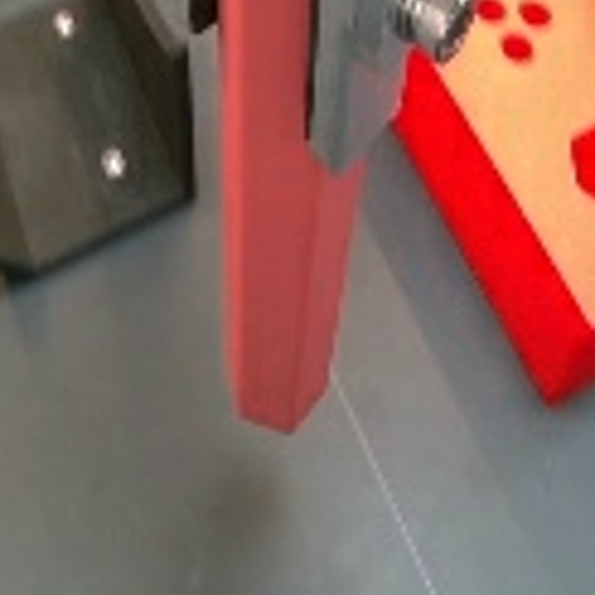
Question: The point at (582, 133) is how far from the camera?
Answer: Estimated at 31.1 centimeters.

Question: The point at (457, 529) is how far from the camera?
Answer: Estimated at 29.4 centimeters.

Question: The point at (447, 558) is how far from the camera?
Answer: Estimated at 28.9 centimeters.

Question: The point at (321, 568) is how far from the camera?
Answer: Estimated at 28.4 centimeters.

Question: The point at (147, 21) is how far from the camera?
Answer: Estimated at 30.3 centimeters.

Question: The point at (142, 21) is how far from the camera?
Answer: Estimated at 30.8 centimeters.

